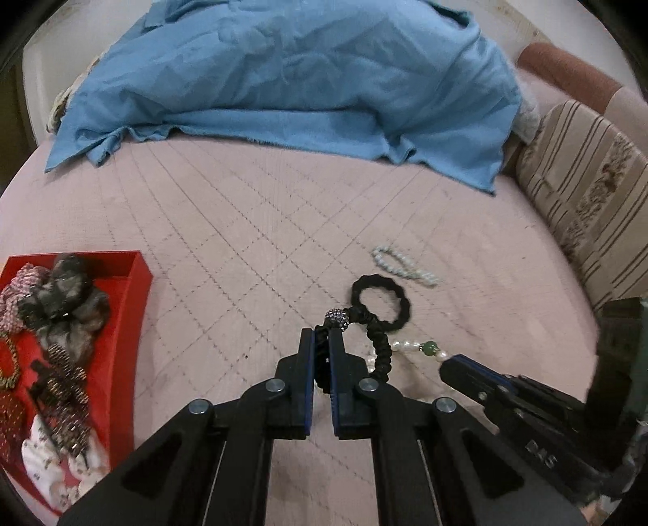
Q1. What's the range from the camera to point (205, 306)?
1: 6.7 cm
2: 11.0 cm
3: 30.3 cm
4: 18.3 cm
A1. 4

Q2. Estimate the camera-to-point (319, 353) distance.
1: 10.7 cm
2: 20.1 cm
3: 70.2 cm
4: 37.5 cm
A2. 1

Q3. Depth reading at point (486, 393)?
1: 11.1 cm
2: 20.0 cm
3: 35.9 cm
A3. 1

